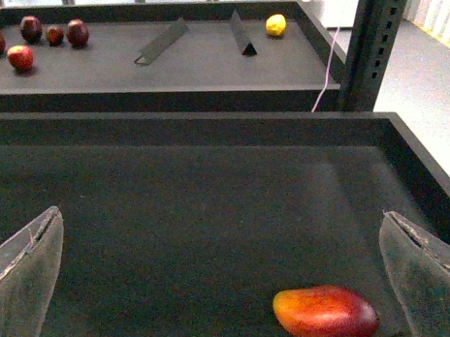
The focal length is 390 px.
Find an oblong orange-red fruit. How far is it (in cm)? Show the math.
Location: (326, 315)
Opposite edges: (274, 314), (377, 314)
Span in the image = 377 - 274 = 103 px
True span: about 12.1 cm
Distance from the camera = focal length * true span / span in the image = 390 * 12.1 / 103 = 45.8 cm
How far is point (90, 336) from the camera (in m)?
0.487
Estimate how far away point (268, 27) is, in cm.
138.4
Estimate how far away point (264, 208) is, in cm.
68.3
